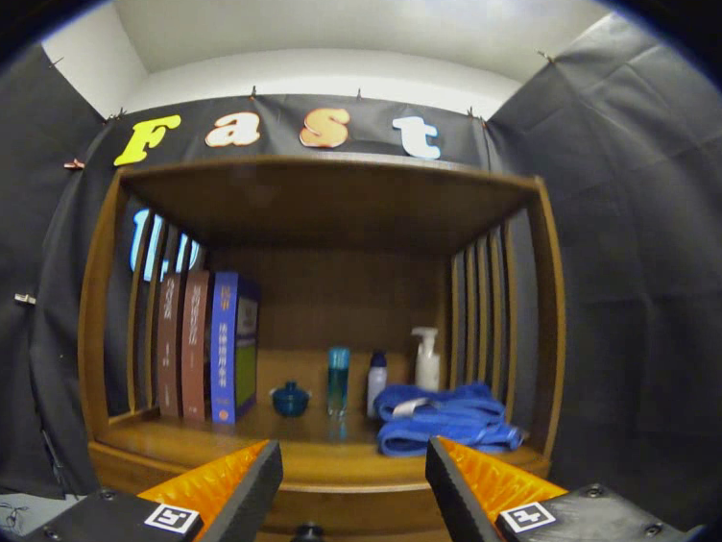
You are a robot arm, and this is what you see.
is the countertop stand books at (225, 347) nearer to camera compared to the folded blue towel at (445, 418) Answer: no
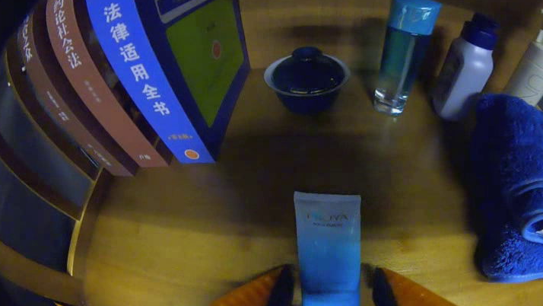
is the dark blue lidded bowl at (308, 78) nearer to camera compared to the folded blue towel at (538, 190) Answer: no
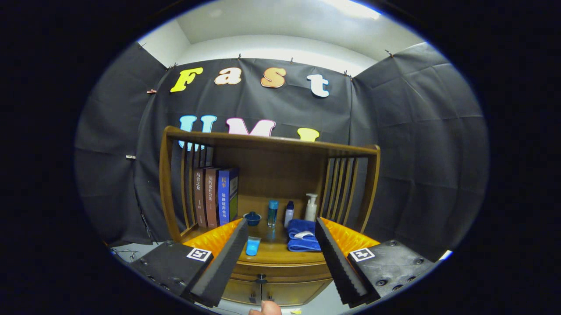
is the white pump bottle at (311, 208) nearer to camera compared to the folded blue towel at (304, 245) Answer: no
